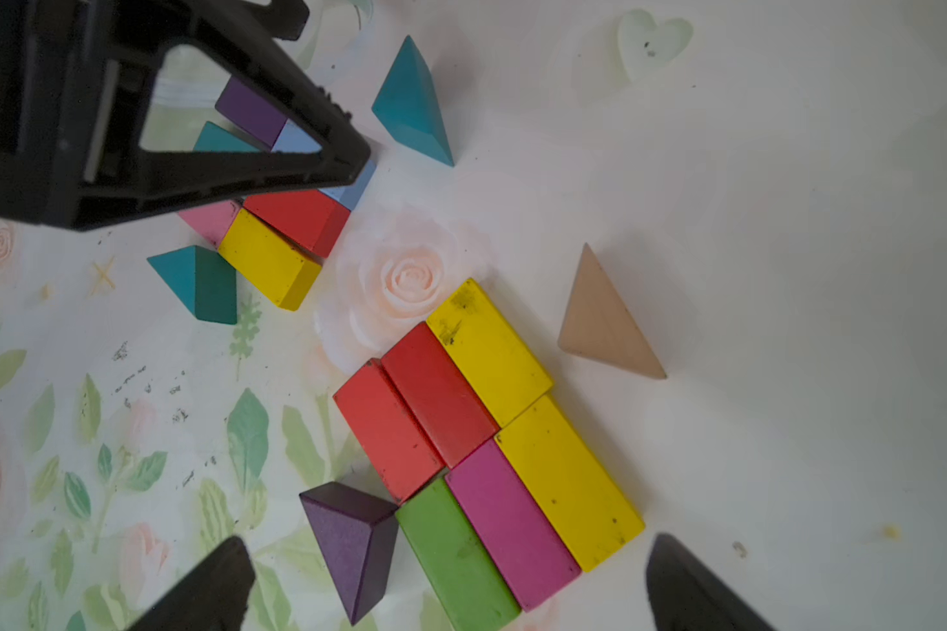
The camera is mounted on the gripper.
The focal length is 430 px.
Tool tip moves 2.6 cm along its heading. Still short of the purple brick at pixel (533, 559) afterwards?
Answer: yes
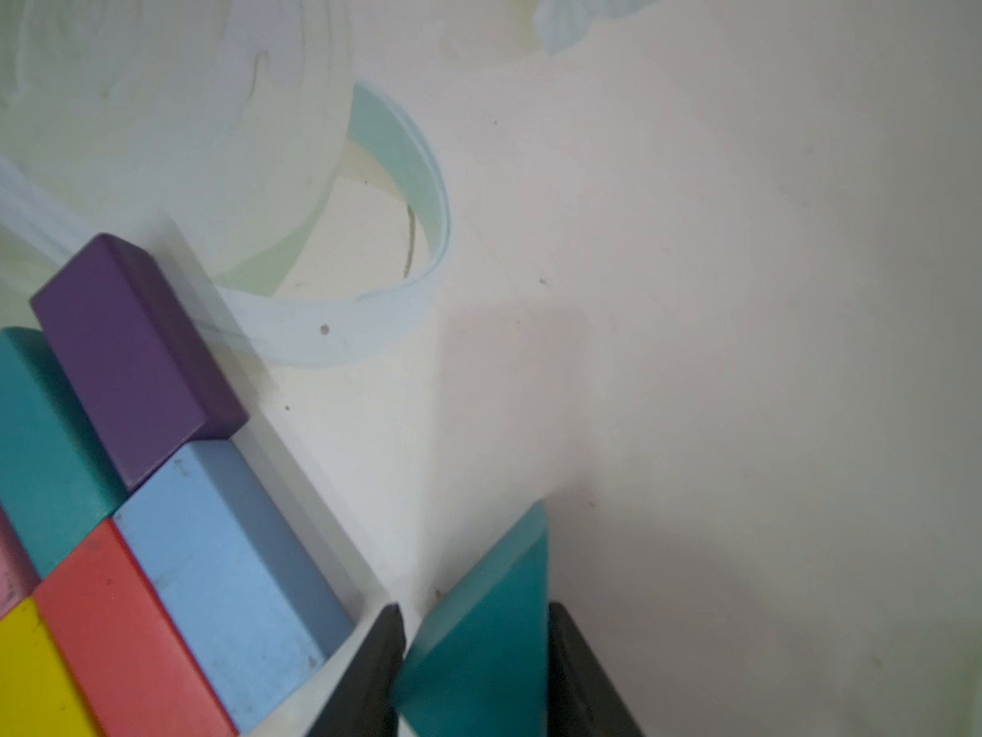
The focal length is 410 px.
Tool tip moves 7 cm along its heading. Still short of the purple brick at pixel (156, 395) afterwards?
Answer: no
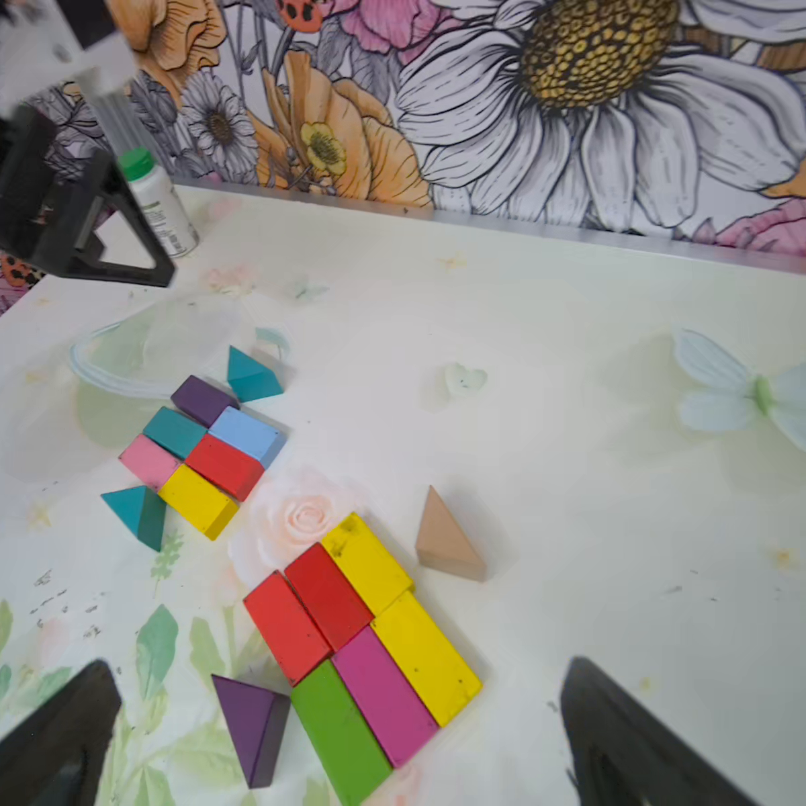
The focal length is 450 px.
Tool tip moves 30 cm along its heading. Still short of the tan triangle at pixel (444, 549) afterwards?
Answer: no
